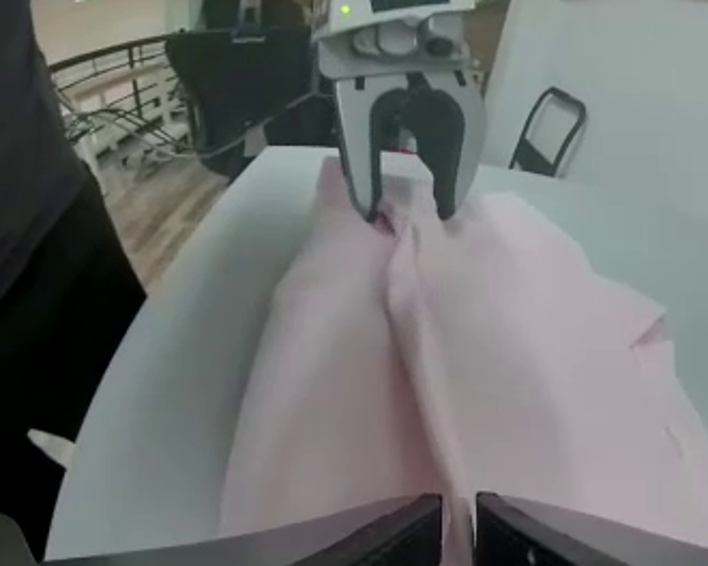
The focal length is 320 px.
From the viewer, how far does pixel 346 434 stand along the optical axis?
149 mm

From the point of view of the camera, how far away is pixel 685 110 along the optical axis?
0.58 meters

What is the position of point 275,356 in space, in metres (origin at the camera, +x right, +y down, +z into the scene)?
(-0.048, 0.043, 0.195)

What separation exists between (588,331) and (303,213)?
0.30 meters

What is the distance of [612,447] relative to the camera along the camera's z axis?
13.7 centimetres

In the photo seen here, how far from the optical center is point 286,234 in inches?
13.13

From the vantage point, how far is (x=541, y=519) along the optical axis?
0.07 meters

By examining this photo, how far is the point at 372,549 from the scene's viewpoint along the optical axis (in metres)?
0.07

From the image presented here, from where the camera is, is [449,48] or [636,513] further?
[449,48]

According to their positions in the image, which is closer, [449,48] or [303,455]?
[303,455]

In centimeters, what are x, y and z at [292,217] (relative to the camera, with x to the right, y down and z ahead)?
(-6.6, -7.0, 35.9)

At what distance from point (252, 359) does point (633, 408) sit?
0.27 meters

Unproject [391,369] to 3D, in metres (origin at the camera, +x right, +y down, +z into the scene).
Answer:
(0.019, 0.046, 0.169)

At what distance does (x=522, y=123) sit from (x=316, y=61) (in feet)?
6.24

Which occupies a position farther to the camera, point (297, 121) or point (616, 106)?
point (297, 121)

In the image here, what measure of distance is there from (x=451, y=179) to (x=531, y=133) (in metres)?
1.75

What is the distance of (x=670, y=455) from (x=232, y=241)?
40.8cm

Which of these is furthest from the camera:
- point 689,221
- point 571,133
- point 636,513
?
point 571,133

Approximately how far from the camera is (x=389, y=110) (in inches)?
8.98

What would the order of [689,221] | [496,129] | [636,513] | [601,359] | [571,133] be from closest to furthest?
1. [636,513]
2. [601,359]
3. [689,221]
4. [571,133]
5. [496,129]

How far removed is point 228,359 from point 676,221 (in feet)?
2.51

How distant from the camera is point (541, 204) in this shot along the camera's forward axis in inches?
16.29

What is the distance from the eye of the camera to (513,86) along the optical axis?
1.66 metres
